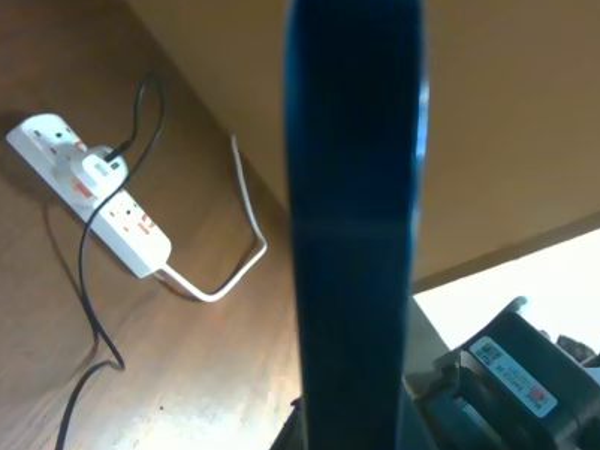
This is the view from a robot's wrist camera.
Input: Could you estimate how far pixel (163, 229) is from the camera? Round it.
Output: 27 in
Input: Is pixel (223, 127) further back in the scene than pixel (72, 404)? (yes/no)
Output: Yes
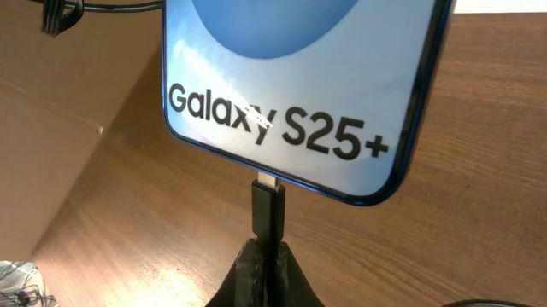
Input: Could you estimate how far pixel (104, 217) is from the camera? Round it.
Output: 26 in
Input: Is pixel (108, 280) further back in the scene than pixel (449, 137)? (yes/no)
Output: Yes
